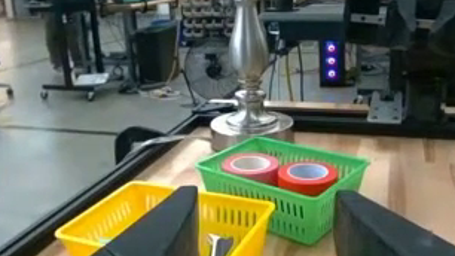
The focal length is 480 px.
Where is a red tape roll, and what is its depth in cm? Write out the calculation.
Location: (305, 177)
Edge pixels: (278, 178), (336, 178)
Apparent size = 336 - 278 = 58 px
True size ≈ 5.9 cm
Distance = focal length * true size / apparent size = 480 * 5.9 / 58 = 48.8 cm
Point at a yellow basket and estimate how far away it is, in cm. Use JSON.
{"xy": [234, 216], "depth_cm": 44.6}
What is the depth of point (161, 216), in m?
0.090
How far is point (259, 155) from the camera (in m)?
0.554
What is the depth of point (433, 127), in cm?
70.9
